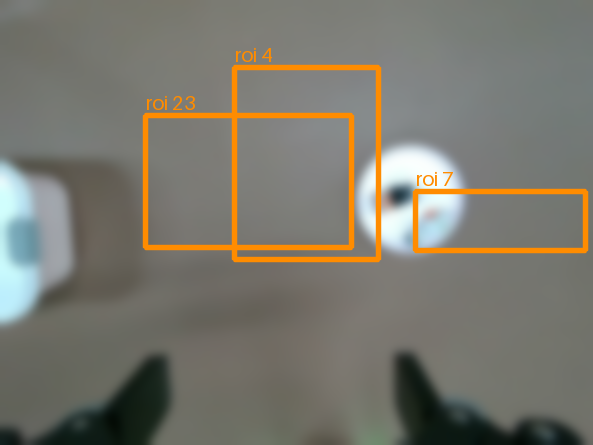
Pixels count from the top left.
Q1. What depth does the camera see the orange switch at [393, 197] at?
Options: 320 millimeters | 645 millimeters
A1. 645 millimeters

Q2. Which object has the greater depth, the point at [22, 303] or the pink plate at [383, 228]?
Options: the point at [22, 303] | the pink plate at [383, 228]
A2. the pink plate at [383, 228]

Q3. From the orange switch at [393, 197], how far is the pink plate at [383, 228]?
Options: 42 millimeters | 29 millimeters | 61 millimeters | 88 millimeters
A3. 61 millimeters

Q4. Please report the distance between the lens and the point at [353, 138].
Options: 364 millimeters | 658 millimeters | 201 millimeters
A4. 658 millimeters

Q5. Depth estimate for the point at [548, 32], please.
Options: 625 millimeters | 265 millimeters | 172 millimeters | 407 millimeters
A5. 625 millimeters

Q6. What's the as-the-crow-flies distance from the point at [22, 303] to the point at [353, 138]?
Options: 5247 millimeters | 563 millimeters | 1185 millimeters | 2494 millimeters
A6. 563 millimeters

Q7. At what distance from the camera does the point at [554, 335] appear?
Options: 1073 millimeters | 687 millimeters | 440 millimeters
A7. 687 millimeters

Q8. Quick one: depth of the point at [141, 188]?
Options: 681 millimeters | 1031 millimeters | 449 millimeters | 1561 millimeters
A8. 681 millimeters

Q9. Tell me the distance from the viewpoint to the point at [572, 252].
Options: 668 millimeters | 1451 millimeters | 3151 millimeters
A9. 668 millimeters

